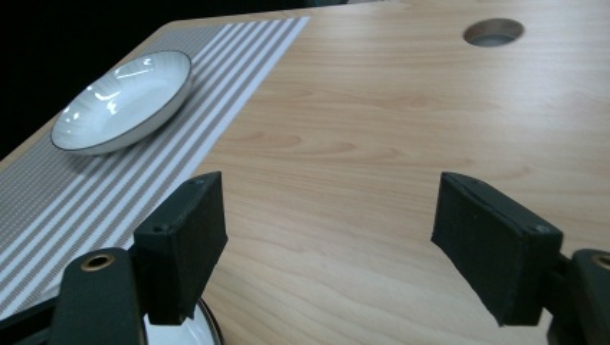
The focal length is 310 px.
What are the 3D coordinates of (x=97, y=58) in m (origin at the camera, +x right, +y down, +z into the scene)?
(-0.539, -0.297, 0.807)

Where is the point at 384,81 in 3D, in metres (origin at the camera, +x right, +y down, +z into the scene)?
(0.076, -0.086, 0.294)

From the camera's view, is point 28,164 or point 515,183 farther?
point 28,164

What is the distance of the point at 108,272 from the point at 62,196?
13.45 inches

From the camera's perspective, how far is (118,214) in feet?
0.922

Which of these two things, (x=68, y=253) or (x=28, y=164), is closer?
(x=68, y=253)

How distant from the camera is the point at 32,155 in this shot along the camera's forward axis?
403 millimetres

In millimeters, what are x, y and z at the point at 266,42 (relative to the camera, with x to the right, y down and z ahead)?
(-50, -172, 414)

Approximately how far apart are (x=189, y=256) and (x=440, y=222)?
0.071 metres

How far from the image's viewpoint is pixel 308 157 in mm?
259

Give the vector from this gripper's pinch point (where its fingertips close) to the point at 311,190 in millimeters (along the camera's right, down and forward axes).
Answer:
(-4, 7, 124)

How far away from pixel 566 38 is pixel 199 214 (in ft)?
1.081

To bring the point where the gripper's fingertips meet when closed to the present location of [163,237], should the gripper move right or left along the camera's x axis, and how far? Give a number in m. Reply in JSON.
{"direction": "left", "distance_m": 0.039}

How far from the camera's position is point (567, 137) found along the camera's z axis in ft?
0.663

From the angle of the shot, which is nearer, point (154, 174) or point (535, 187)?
point (535, 187)

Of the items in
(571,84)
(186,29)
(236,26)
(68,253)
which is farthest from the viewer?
(186,29)

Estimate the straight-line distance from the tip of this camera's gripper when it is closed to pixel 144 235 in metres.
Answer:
0.064

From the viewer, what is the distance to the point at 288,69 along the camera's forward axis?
1.167 ft

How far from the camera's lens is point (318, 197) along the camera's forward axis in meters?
0.230

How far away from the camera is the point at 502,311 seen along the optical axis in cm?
7.1

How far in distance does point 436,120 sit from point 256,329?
19.7 centimetres

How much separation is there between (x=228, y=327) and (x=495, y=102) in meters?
0.247

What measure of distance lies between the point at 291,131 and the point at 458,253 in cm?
21.6

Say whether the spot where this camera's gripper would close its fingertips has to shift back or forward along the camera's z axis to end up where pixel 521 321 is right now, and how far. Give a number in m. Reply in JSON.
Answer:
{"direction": "back", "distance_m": 0.043}

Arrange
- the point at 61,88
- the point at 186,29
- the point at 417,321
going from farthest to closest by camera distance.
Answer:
1. the point at 61,88
2. the point at 186,29
3. the point at 417,321

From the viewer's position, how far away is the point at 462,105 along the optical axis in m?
0.246

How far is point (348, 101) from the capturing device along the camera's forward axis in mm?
290
